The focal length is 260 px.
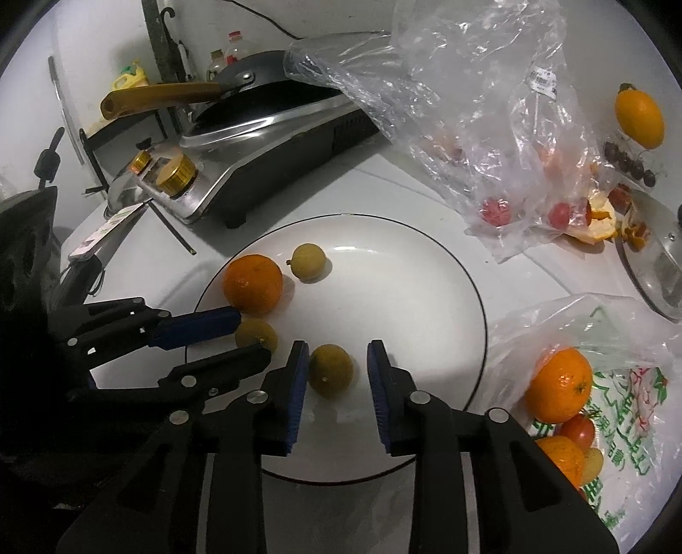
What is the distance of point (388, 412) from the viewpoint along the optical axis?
73 millimetres

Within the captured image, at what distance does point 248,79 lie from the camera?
0.294 meters

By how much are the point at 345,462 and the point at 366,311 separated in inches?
3.75

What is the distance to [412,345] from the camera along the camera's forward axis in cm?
14.7

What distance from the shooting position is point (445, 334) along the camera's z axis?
14.0 cm

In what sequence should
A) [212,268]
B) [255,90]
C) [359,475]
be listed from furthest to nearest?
[255,90], [212,268], [359,475]

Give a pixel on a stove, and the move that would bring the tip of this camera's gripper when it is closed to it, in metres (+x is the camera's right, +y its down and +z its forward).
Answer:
(273, 144), offset (-0.058, -0.155, 0.078)

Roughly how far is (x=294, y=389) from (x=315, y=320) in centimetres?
8.6

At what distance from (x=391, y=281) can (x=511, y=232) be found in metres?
0.123

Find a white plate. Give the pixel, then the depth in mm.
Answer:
(448, 272), 153 mm

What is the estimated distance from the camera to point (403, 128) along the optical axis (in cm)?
24.8

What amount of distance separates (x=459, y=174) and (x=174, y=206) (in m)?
0.265

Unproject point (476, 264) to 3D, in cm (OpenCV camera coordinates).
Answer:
(11.1, -1.1, 19.0)

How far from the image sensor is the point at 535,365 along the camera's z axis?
0.328 feet

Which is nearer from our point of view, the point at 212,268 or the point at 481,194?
the point at 481,194

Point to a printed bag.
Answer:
(614, 383)

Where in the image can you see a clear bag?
[489,111]

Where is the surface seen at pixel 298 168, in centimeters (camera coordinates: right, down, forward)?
(-4.6, -12.8, 28.7)

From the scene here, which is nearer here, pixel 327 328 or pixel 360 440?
pixel 360 440

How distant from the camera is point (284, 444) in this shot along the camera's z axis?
6.1 cm

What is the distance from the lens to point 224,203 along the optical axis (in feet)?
0.724
